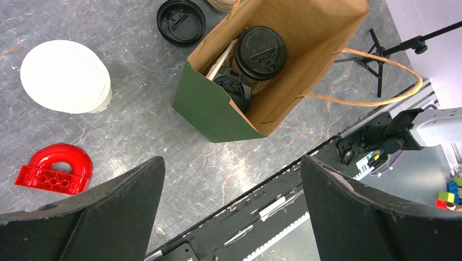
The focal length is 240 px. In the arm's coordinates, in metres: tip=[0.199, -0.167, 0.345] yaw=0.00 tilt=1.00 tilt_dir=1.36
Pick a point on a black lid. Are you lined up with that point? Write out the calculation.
Black lid: at (180, 14)
Going straight down, the gripper lands at: (181, 154)
Error right in the picture ≈ -0.006 m
Error up in the picture ≈ 0.276 m
Picture right, in the arm's axes = (cos(yaw), sin(yaw)) = (cos(0.00), sin(0.00)) = (1.000, 0.000)
Picture up, in the arm's axes = (-sin(yaw), cos(yaw)) = (0.000, 1.000)
Move = error right · picture right + error up · picture up = -0.006 · (1.000, 0.000) + 0.276 · (0.000, 1.000) = (-0.006, 0.276) m
New position = tip + move = (0.199, -0.167) + (-0.006, 0.276) = (0.193, 0.109) m
Distance to move = √((-0.006)² + 0.276²) = 0.276 m
Lined up (within 0.02 m)? 0.276 ≥ 0.02, so no
